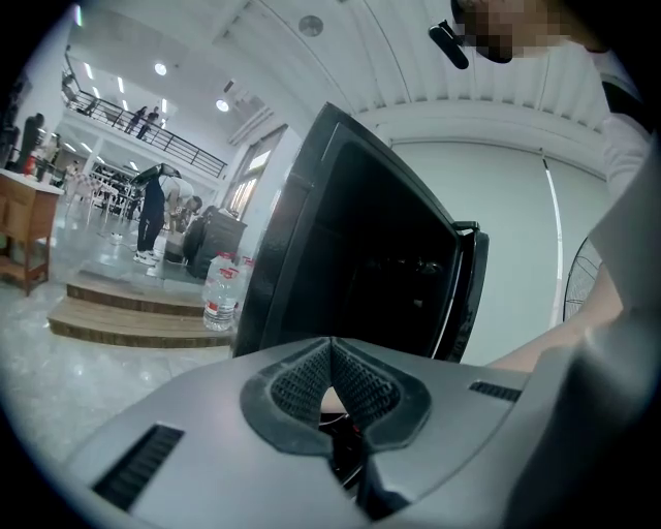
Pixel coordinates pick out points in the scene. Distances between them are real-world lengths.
(1) How far apart, point to point, are point <243, 137> and point <249, 153>?
Solution: That's roughly 2.4 ft.
(2) Point <259, 124> nearer to the lens than point <192, 306>?
Solution: No
(3) Of point <249, 153> and point <228, 222>, which lies nearer to the camera?
Solution: It's point <228, 222>.
(4) Tell me the distance from the viewpoint to point <237, 272>.
Solution: Somewhere near 4.4 ft.
